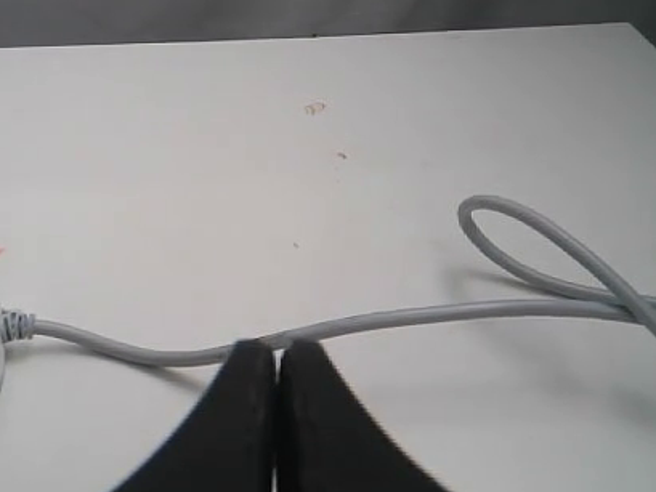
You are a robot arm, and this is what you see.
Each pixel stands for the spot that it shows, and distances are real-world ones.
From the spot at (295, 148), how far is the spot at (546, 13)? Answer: about 62.5 cm
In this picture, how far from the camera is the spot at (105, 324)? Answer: about 38.6 cm
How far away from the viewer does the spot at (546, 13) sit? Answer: about 102.3 cm
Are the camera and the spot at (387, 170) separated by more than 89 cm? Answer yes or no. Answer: no
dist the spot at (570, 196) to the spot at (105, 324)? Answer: about 27.9 cm
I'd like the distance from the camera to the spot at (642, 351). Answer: about 38.2 cm
